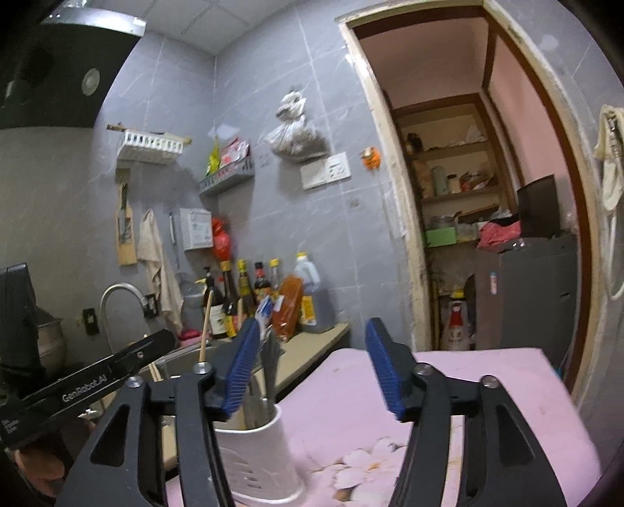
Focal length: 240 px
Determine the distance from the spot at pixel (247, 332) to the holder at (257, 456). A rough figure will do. About 13 centimeters.
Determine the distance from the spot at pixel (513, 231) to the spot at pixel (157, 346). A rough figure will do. About 175 centimeters.
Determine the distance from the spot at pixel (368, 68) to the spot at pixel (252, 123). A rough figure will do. About 53 centimeters.
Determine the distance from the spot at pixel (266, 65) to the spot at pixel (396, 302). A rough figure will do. About 114 centimeters.
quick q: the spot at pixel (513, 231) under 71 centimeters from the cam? Nope.
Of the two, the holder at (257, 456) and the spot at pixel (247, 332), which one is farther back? The holder at (257, 456).
